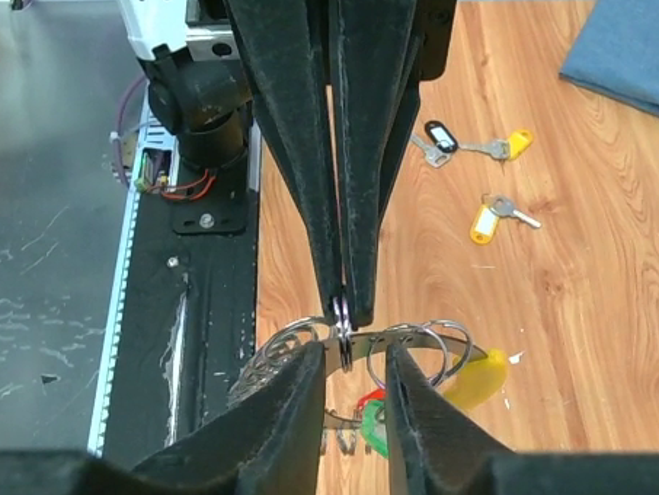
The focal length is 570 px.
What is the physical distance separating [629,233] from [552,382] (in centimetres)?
18.3

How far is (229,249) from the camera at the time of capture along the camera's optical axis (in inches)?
21.55

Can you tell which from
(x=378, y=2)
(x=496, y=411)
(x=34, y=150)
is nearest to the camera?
(x=378, y=2)

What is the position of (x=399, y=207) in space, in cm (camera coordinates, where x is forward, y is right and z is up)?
(56.6, 7.1, 4.0)

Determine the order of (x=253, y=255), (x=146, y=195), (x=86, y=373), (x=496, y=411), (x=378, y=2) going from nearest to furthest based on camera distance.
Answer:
1. (x=378, y=2)
2. (x=496, y=411)
3. (x=86, y=373)
4. (x=253, y=255)
5. (x=146, y=195)

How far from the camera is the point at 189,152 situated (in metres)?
0.561

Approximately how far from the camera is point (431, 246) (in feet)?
1.778

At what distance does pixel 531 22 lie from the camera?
703 mm

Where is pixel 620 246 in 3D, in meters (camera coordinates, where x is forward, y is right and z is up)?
(0.533, 0.285, 0.001)

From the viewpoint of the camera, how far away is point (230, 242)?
0.552 m

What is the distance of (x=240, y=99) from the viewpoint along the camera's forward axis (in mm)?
505

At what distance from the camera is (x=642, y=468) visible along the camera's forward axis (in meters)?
0.031

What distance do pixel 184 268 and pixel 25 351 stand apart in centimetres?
14.9

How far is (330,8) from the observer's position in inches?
4.87

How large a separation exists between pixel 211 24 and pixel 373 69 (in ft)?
1.193

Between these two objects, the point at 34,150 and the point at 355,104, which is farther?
the point at 34,150

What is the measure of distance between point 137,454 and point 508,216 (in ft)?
1.304

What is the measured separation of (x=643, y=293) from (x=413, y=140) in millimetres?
277

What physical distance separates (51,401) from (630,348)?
0.499 metres

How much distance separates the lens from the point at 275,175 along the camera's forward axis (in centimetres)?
59.2

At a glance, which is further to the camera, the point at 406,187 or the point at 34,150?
the point at 34,150

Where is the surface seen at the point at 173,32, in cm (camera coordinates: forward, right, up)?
(45.8, -11.9, 16.5)

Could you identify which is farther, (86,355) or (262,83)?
(86,355)
